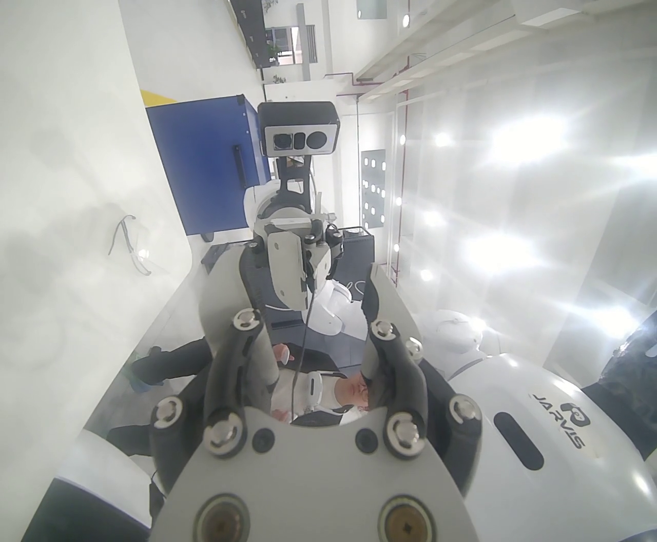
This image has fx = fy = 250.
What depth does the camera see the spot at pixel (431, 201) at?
5.13 m
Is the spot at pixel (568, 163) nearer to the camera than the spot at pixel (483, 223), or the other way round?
the spot at pixel (568, 163)
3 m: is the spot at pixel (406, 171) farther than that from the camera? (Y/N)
Y
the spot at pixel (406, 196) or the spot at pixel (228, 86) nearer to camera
the spot at pixel (228, 86)
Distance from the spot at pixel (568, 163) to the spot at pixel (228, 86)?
4.97 m
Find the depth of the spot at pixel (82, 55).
0.29 m
